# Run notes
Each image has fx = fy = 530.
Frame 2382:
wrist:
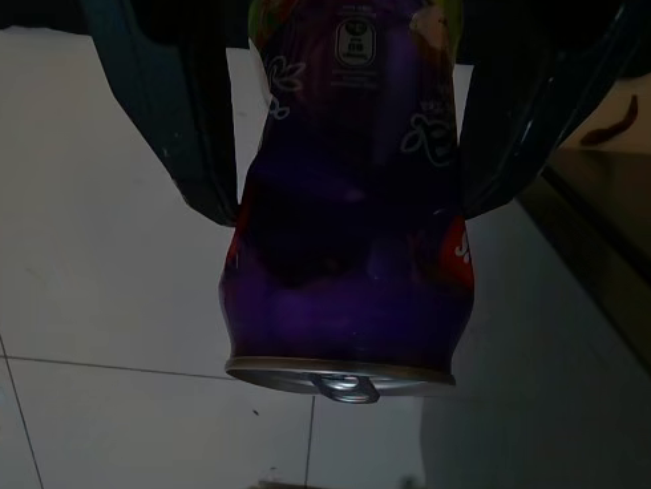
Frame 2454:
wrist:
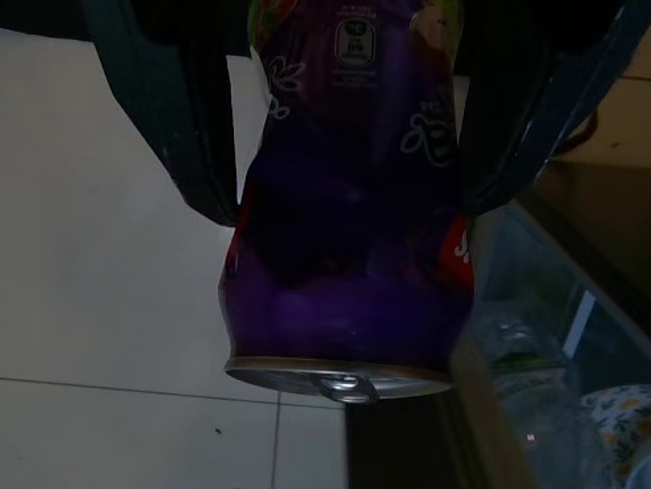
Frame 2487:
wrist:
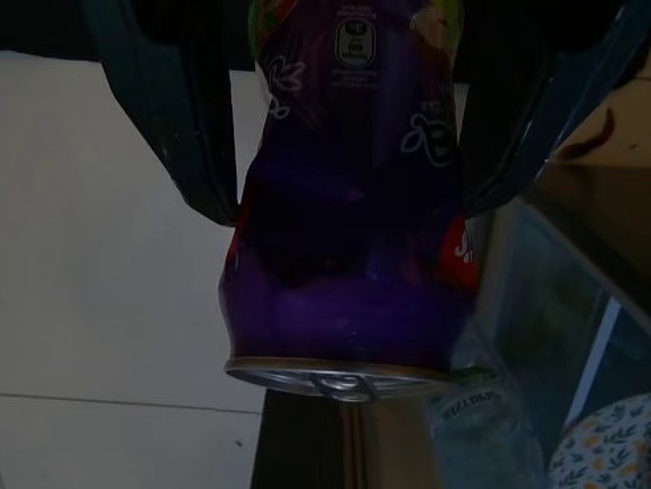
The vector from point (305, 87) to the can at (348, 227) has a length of 1 inch.
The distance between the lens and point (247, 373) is 4 inches.
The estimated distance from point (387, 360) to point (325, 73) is 2 inches.
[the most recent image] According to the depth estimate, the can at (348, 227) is 3 inches from the camera.
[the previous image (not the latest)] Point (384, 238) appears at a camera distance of 4 inches.
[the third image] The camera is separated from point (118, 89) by 3 inches.
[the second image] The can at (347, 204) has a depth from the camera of 4 inches.
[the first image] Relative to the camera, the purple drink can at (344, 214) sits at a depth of 4 inches.
